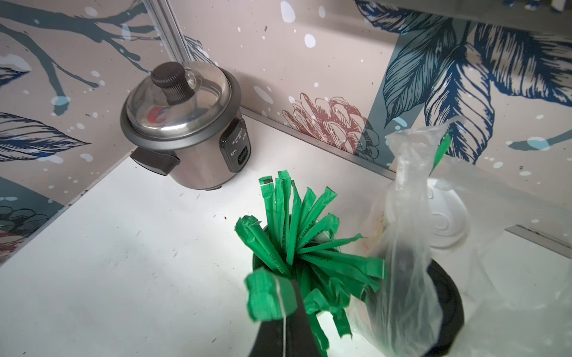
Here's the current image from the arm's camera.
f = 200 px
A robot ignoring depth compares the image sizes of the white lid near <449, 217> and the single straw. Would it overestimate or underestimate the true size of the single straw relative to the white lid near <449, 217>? Overestimate.
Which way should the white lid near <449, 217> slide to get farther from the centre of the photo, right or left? Right.
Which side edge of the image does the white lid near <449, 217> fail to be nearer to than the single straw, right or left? Left.
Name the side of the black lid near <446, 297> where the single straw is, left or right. Left.
